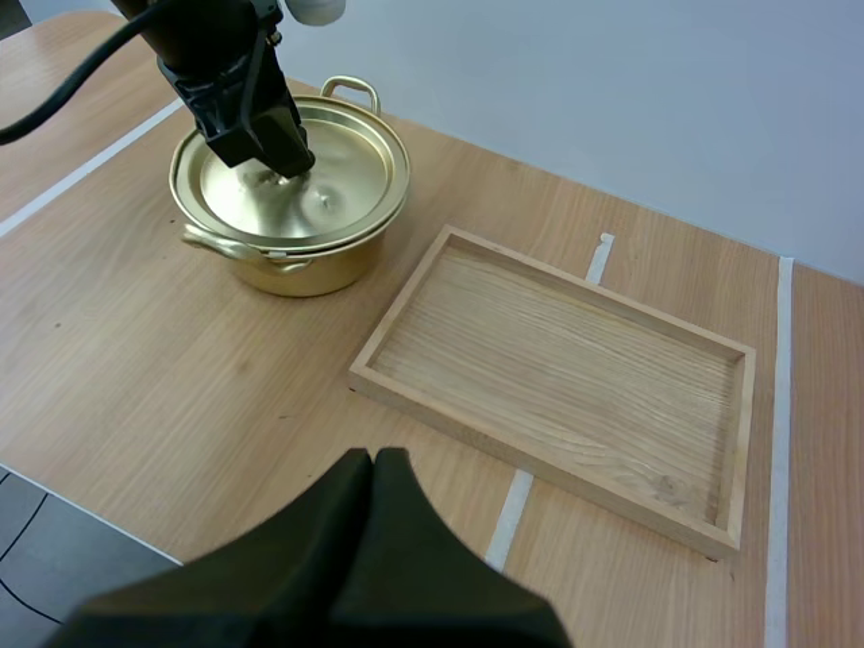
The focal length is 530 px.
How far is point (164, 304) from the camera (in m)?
0.39
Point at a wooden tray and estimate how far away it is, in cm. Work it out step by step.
Position in the image: (586, 388)
Edges: (398, 297), (745, 459)
Apparent size = sqrt((745 - 398)^2 + (459 - 297)^2) = 383 px
Physical size: about 25.7 cm
Distance = focal length * physical size / apparent size = 530 * 25.7 / 383 = 35.6 cm
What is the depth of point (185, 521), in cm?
30.2
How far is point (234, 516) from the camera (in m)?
0.31
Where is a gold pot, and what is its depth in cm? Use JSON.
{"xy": [299, 236], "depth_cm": 34.3}
